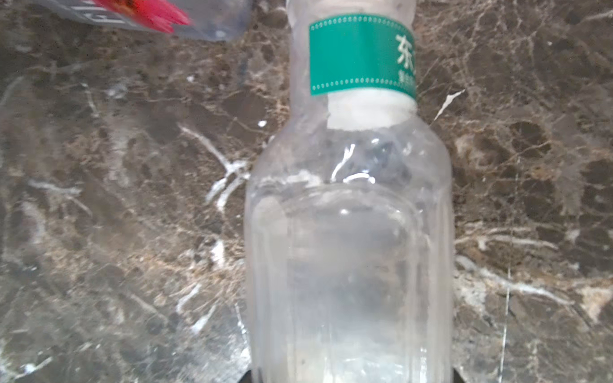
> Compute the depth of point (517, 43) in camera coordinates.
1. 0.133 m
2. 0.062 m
1. 0.133 m
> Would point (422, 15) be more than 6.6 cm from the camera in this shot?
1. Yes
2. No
1. Yes
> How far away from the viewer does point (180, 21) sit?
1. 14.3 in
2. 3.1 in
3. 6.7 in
3. 6.7 in
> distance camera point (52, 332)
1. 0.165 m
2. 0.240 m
2. 0.240 m
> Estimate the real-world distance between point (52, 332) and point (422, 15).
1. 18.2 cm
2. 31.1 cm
2. 31.1 cm
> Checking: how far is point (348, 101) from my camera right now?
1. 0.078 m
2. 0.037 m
1. 0.078 m
